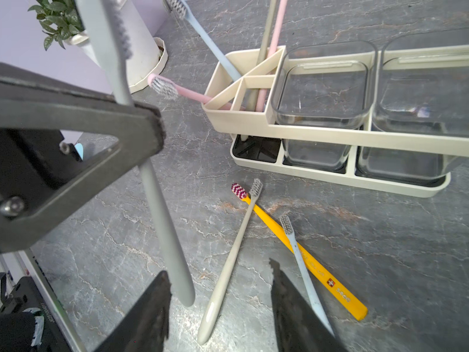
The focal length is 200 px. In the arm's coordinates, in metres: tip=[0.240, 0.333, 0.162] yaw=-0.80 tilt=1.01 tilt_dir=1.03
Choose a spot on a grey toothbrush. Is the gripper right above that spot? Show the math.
Grey toothbrush: at (285, 220)
Going straight down, the gripper lands at: (271, 285)
Error right in the image ≈ 0.025 m
Error up in the image ≈ 0.062 m
Image right, in the arm's axes = (cos(yaw), sin(yaw)) = (cos(-0.80), sin(-0.80)) = (0.697, -0.717)
Image up, in the arm's axes = (-sin(yaw), cos(yaw)) = (0.717, 0.697)
Move = error right * image right + error up * image up = 0.025 * (0.697, -0.717) + 0.062 * (0.717, 0.697) = (0.062, 0.025) m
Target = tip + move = (0.240, 0.333) + (0.062, 0.025) = (0.302, 0.358) m
Distance to move = sqrt(0.062^2 + 0.025^2) = 0.067 m
Lined up (within 0.02 m)? 0.067 >= 0.02, so no
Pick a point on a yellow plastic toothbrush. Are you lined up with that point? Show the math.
Yellow plastic toothbrush: at (345, 297)
Going straight down, the gripper lands at: (271, 285)
Error right in the image ≈ 0.069 m
Error up in the image ≈ -0.008 m
Image right, in the arm's axes = (cos(yaw), sin(yaw)) = (cos(-0.80), sin(-0.80)) = (0.697, -0.717)
Image up, in the arm's axes = (-sin(yaw), cos(yaw)) = (0.717, 0.697)
Move = error right * image right + error up * image up = 0.069 * (0.697, -0.717) + (-0.008) * (0.717, 0.697) = (0.042, -0.055) m
Target = tip + move = (0.240, 0.333) + (0.042, -0.055) = (0.282, 0.278) m
Distance to move = sqrt(0.042^2 + (-0.055)^2) = 0.069 m
Lined up (within 0.02 m)? 0.069 >= 0.02, so no
